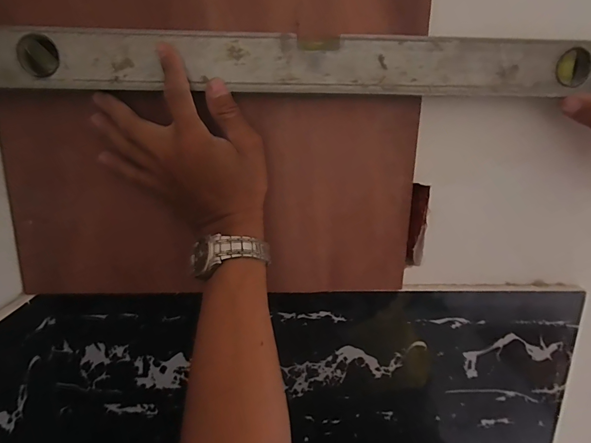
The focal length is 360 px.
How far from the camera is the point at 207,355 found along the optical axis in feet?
0.856

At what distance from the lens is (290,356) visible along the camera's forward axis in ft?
1.370

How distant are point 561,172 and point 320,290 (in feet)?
0.972

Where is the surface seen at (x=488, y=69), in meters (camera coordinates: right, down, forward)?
(0.177, -0.140, 0.344)

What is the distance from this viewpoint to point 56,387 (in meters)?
0.396

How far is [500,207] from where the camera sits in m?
0.443

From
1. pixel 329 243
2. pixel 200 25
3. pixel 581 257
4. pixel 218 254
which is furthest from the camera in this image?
pixel 581 257

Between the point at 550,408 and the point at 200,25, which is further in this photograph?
the point at 550,408

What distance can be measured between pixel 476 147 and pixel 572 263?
0.566 ft

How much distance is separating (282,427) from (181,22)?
0.349 m

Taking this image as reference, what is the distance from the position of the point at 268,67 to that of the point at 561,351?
46.6 centimetres

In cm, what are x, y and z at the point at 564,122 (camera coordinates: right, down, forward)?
(28.0, -10.3, 39.5)

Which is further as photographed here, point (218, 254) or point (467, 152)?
point (467, 152)

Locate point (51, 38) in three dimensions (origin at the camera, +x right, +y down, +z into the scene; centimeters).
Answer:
(-20.6, -15.5, 29.2)

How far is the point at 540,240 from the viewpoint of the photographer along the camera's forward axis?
43.9 centimetres

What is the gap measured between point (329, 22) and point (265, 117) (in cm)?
10.3

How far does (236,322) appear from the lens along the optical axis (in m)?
0.269

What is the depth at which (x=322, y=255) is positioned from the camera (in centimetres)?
38.9

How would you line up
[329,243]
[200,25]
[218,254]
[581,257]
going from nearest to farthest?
1. [218,254]
2. [200,25]
3. [329,243]
4. [581,257]

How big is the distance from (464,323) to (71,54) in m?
0.483

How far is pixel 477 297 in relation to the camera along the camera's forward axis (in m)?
0.428

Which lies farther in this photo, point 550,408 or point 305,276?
point 550,408

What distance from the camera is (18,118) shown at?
31.8 centimetres
